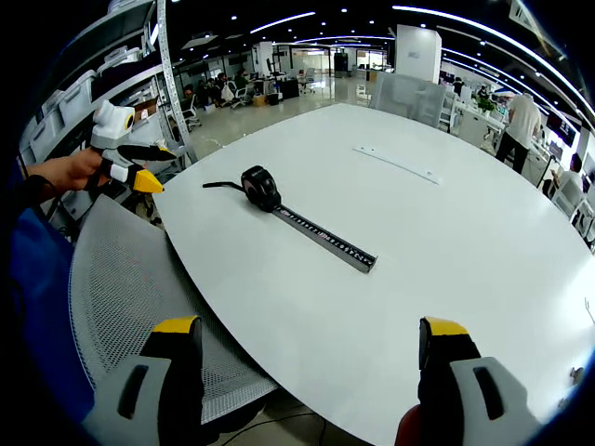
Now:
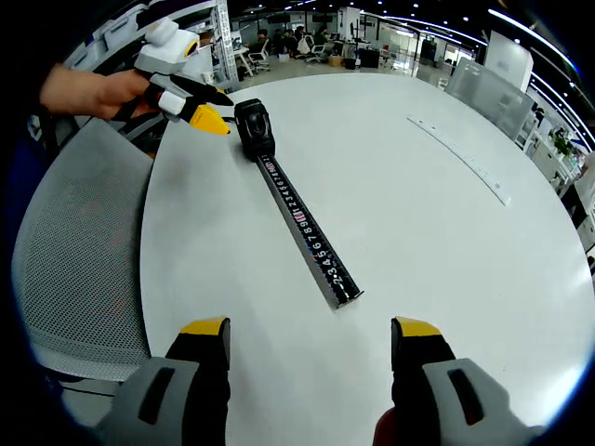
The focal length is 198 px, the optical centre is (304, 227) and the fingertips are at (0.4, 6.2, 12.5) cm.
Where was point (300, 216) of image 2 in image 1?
[324, 235]
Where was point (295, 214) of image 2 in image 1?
[320, 235]
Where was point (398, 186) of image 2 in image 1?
[365, 200]
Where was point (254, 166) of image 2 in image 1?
[271, 215]
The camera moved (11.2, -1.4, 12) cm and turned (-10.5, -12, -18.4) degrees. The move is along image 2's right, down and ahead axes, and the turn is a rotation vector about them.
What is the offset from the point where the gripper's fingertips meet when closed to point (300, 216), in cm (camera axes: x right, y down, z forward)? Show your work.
In image 1: (324, 235)
Lens distortion: small
Corrected for the turn = (324, 235) rotated by (10.5, 12, 18.4) degrees = (369, 212)
Parallax in x = 369 - 300 = 69 px
Pixels from centre = 369 - 304 = 65 px
Depth = (focal length × move right - pixels from centre × move ahead) / parallax = (198 × 11.2 - 65 × 12) / 69 = (2217.6 - 780) / 69 = 1437.6 / 69 = 20.8 cm
Right of the camera = (x - centre x) × depth / focal length = (300 - 304) × 20.8 / 198 = -0.4 cm
Down from the camera = (y - centre y) × depth / focal length = (216 - 227) × 20.8 / 198 = -1.2 cm
From the fingertips = (right, down, depth) - fingertips = (-0.4, -1.2, 20.8) - (0.4, 6.2, 12.5) = (-0.8, -7.4, 8.3) cm
Between the fingers? no
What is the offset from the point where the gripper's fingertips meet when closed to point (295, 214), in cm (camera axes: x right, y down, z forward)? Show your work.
In image 1: (320, 235)
Lens distortion: small
Corrected for the turn = (320, 235) rotated by (10.5, 12, 18.4) degrees = (365, 210)
Parallax in x = 365 - 295 = 70 px
Pixels from centre = 365 - 304 = 61 px
Depth = (focal length × move right - pixels from centre × move ahead) / parallax = (198 × 11.2 - 61 × 12) / 70 = (2217.6 - 732) / 70 = 1485.6 / 70 = 21.2 cm
Right of the camera ≈ -1.1 cm
Down from the camera ≈ -1.5 cm
From the fingertips = (right, down, depth) - fingertips = (-1.1, -1.5, 21.2) - (0.4, 6.2, 12.5) = (-1.5, -7.7, 8.7) cm
Between the fingers? no
